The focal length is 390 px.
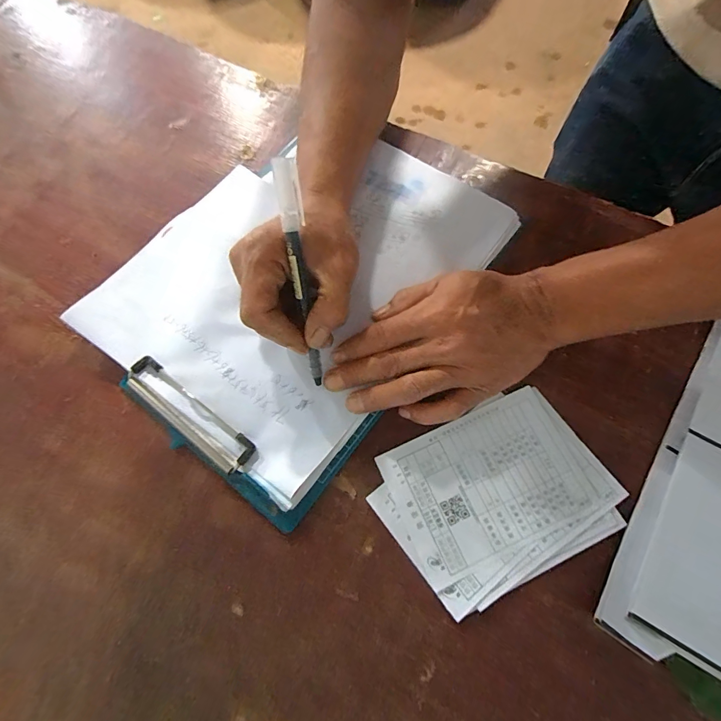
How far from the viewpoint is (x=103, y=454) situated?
294 mm

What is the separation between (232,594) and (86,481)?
13.8 cm

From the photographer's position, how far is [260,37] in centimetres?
143.3

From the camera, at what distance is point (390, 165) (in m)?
0.353

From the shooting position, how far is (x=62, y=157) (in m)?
0.381

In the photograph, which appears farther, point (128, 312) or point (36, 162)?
point (36, 162)

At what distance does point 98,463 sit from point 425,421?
24.6 cm

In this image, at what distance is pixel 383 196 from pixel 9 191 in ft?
1.158

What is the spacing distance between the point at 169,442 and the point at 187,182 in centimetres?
24.7

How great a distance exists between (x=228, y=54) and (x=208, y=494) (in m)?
1.773

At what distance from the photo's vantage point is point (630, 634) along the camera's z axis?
23.6 cm

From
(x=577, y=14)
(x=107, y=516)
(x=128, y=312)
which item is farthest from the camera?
(x=577, y=14)

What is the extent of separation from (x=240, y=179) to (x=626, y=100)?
1.414ft

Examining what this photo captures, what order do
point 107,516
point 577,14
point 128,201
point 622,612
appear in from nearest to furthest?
point 622,612, point 107,516, point 128,201, point 577,14

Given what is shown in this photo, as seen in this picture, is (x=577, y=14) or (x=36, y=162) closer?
(x=36, y=162)

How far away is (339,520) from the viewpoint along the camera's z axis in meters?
0.275

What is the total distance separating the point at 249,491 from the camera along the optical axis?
27.5cm

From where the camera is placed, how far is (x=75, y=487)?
287 millimetres

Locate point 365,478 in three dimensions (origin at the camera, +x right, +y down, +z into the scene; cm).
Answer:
(0.3, 8.5, 27.9)

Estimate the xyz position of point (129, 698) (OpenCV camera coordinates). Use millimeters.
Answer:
(-147, 214, 246)

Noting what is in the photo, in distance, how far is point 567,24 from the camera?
4.184 feet

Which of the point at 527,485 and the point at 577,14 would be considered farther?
the point at 577,14

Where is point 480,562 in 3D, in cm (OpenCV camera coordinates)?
(7.9, 13.3, 25.7)
